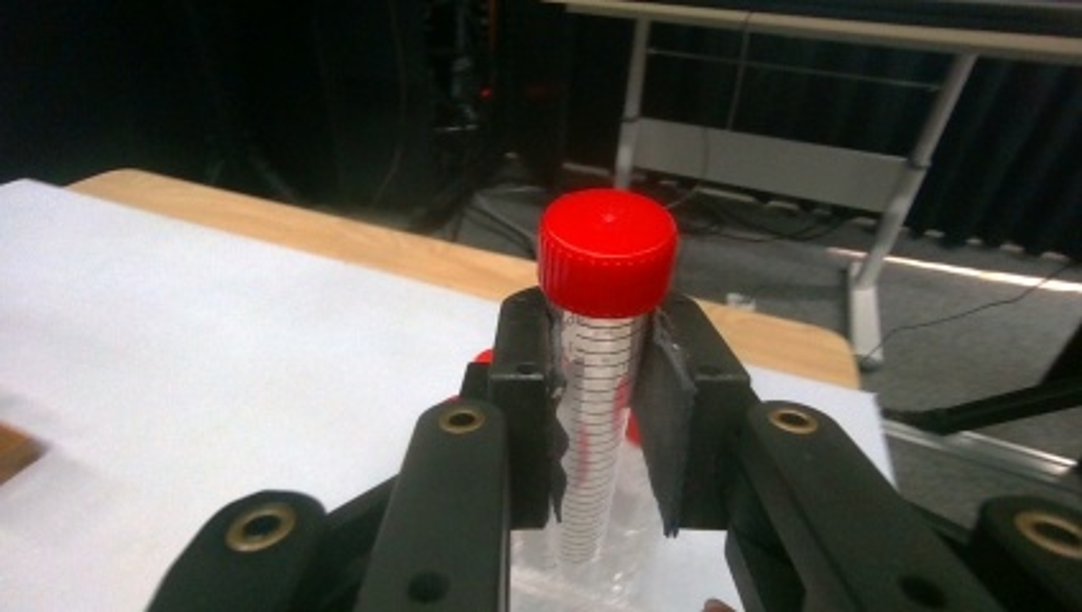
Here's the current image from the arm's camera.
the red cap near (x=606, y=248)_width ... 19mm
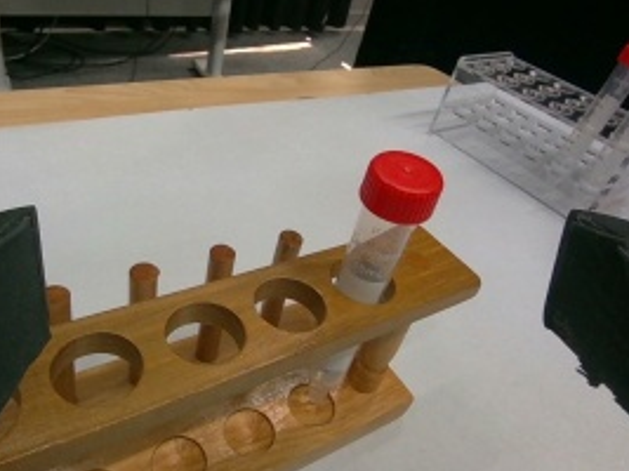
the red screw cap near (x=404, y=182)_width ... 20mm
